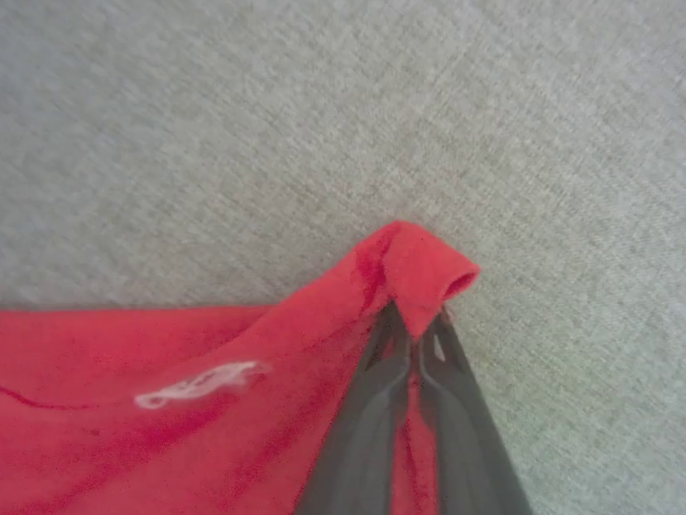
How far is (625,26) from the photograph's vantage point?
0.11m

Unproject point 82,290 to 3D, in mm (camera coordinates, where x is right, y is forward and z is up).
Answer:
(-65, 110, -8)

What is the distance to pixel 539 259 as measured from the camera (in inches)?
4.32

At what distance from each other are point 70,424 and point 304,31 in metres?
0.11

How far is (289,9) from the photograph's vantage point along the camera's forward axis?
0.11 m

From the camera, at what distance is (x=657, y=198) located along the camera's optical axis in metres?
0.11

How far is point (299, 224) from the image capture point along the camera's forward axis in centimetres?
10.9

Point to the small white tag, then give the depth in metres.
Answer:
(199,382), 0.099 metres

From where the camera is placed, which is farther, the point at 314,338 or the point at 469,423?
the point at 314,338

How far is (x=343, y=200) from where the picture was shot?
0.11 metres

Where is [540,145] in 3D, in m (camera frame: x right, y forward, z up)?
(0.056, 0.110, 0.032)

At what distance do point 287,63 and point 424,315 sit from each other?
73 mm

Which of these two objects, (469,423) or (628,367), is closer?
(469,423)

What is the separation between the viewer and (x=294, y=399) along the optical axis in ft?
0.34

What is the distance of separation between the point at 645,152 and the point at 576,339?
0.196ft

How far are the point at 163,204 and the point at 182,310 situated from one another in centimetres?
2.7

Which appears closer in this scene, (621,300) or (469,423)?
(469,423)

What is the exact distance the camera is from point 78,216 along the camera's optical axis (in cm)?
10.9
